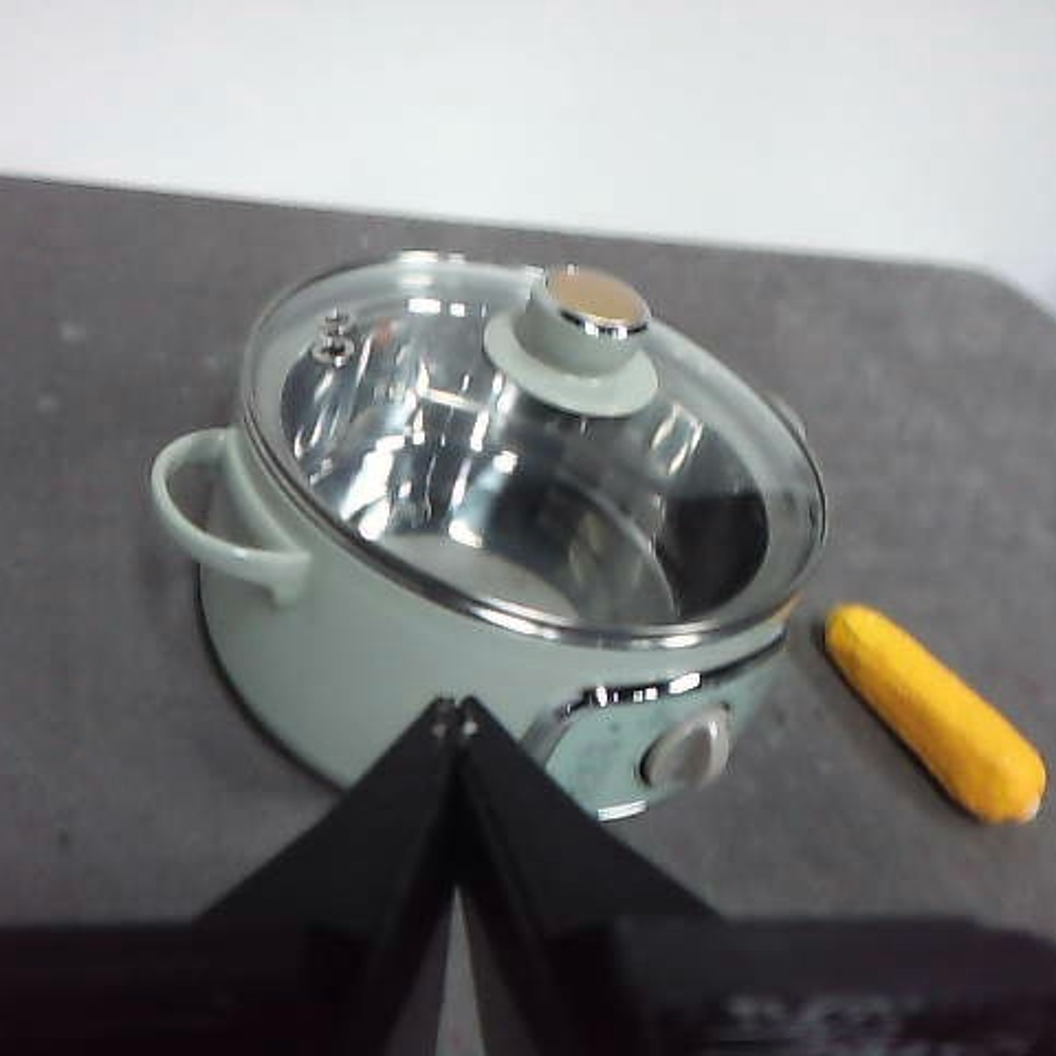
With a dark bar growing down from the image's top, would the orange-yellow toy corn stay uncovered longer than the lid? yes
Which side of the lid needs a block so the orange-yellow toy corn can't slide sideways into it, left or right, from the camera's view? right
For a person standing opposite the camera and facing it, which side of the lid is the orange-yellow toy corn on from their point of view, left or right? left
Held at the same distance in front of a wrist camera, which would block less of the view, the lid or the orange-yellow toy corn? the orange-yellow toy corn
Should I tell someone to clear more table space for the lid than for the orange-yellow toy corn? yes
